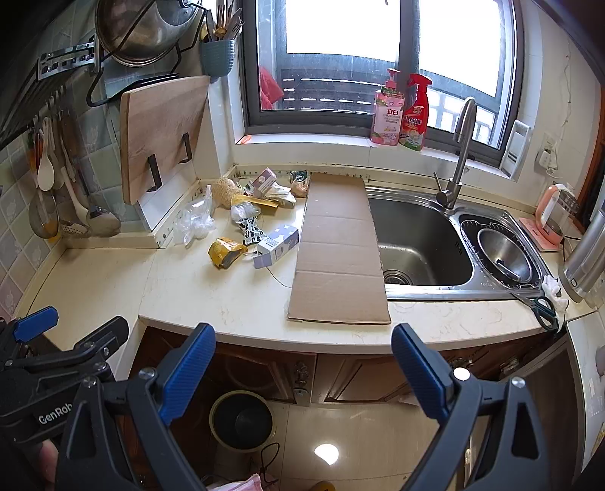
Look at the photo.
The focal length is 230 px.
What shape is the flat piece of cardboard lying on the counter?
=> A long rectangle
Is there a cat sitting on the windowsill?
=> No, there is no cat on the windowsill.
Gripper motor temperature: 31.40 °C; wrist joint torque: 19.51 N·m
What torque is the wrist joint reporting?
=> The wrist joint torque is 19.51 N·m.
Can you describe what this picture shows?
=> Two robot arms with blue-padded grippers face a kitchen counter with crumpled wrappers, small boxes, a flat piece of cardboard and a metal sink beneath a window.
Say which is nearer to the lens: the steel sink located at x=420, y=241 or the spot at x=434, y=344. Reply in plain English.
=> The spot at x=434, y=344, I think.
